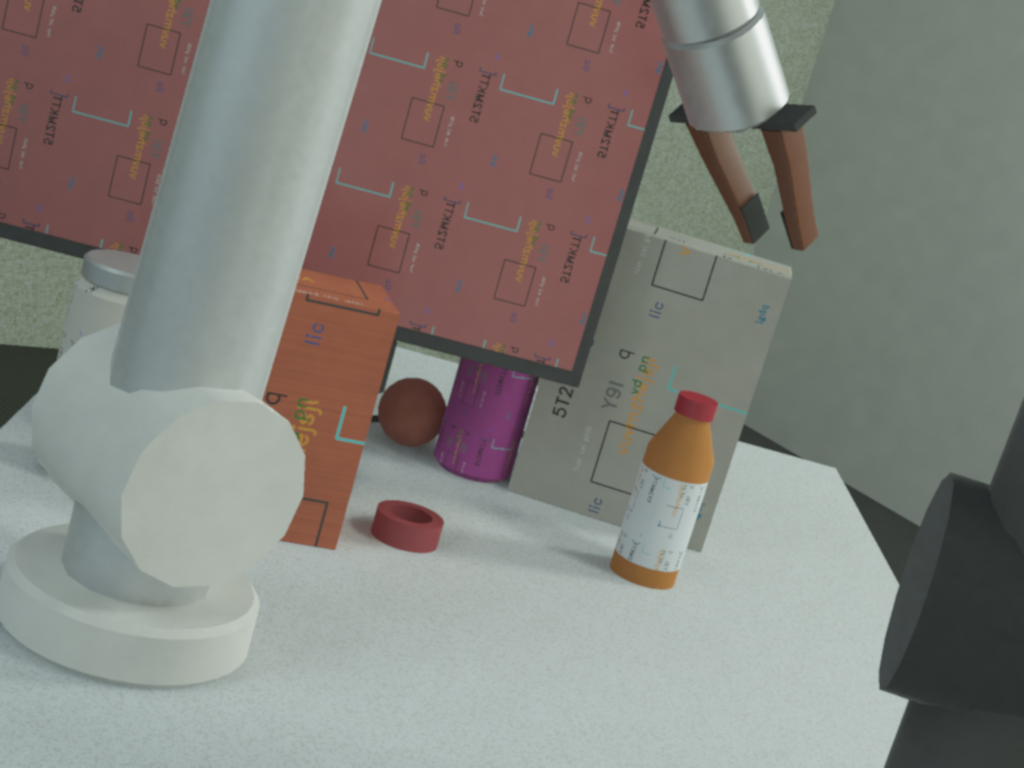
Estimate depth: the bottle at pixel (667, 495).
4.2 ft
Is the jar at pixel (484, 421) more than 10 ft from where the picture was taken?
no
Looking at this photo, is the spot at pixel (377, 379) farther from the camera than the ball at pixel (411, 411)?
no
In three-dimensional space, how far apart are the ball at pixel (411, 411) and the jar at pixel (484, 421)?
0.2 ft
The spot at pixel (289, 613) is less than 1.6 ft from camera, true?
no
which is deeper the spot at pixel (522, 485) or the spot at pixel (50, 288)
the spot at pixel (50, 288)
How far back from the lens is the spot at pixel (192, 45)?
4.2 ft
